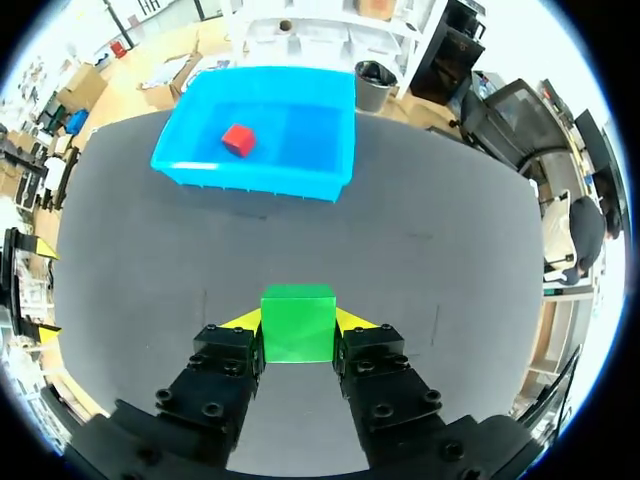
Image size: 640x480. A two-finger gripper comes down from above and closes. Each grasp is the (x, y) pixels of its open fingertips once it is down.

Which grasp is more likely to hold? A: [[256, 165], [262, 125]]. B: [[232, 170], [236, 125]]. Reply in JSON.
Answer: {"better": "B", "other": "slips"}

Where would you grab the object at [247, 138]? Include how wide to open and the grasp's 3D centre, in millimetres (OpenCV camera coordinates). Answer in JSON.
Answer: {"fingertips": [[218, 144], [266, 149]], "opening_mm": 71, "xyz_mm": [-88, -115, 254]}

